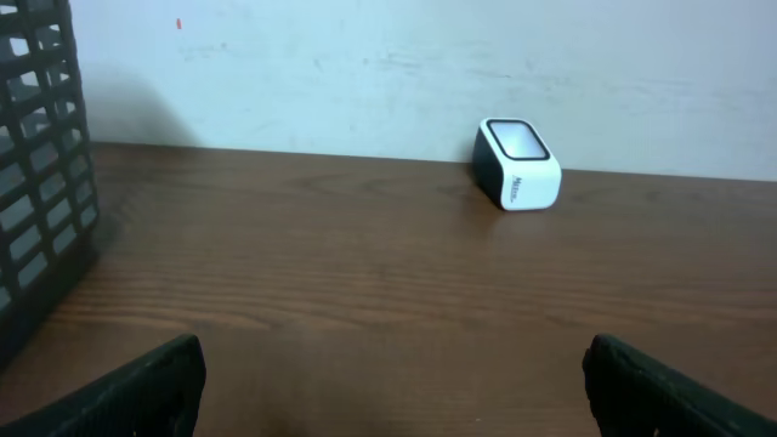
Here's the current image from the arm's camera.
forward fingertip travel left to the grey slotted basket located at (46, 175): 19 cm
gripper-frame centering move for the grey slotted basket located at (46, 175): left 24 cm, down 2 cm
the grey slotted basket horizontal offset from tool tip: left 24 cm
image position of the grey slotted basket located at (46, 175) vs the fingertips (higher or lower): higher
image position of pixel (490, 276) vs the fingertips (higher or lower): higher
